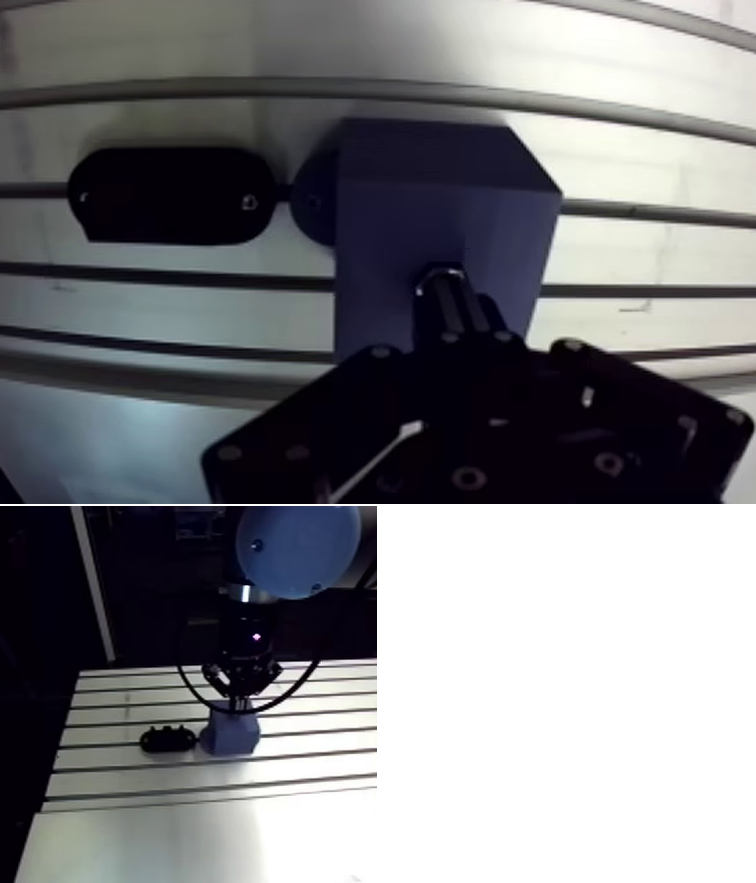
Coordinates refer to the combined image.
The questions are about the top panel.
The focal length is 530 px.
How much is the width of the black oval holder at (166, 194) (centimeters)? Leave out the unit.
4.5
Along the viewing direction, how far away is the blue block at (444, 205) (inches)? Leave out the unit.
6.7
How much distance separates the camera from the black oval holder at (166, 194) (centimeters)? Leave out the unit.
22.7
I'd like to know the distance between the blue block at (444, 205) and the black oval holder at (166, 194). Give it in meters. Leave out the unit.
0.128
